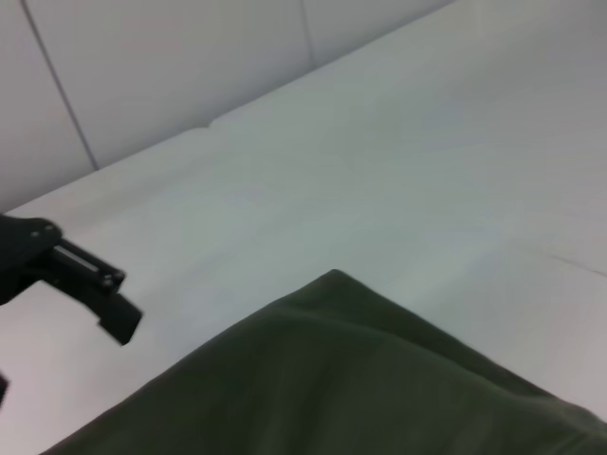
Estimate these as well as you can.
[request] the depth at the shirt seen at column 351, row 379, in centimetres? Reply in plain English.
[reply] The camera is 36.8 centimeters from the shirt seen at column 351, row 379.
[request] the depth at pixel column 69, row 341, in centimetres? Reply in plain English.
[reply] The camera is 46.5 centimeters from pixel column 69, row 341.
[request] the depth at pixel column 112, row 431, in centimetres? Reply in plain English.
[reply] The camera is 37.0 centimeters from pixel column 112, row 431.
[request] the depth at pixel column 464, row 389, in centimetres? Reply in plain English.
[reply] The camera is 34.3 centimeters from pixel column 464, row 389.
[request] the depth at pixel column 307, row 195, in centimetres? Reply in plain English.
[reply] The camera is 58.2 centimeters from pixel column 307, row 195.
